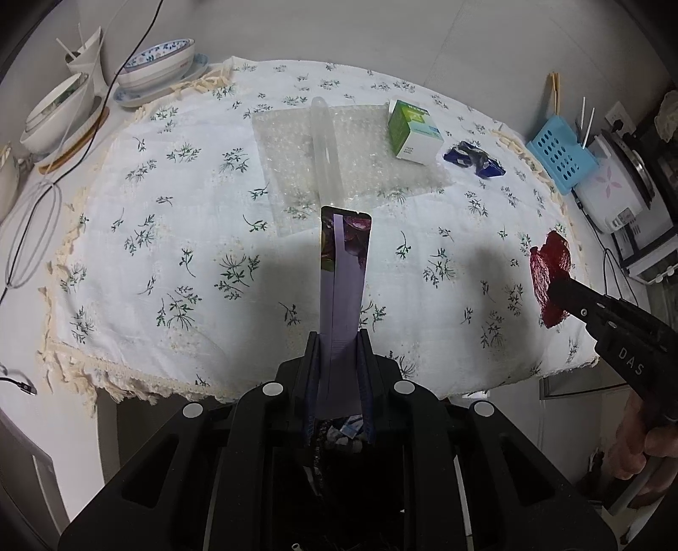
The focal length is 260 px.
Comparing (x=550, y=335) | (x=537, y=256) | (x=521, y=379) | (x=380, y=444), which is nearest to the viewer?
(x=380, y=444)

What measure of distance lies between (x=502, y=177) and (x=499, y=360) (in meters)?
0.31

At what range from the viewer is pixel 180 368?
6.95 inches

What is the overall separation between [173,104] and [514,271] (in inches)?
21.69

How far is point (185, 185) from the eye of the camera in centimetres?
23.8

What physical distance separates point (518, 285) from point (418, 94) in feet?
1.34

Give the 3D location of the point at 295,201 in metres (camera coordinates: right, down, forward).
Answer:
(-0.042, -0.078, 0.253)

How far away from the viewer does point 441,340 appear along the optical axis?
0.749 ft

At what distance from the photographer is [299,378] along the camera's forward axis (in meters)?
0.08

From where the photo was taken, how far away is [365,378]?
8.7 cm

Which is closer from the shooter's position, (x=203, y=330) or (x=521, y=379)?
(x=203, y=330)

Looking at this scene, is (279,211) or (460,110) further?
(460,110)

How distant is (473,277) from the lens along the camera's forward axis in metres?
0.26

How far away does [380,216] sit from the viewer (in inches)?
10.45

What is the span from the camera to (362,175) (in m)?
0.28

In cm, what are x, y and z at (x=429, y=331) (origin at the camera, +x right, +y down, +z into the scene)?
(8.7, 4.9, 22.9)

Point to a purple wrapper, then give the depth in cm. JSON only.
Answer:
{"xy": [344, 271], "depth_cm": 12.1}

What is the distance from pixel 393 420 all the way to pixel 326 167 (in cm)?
26.9
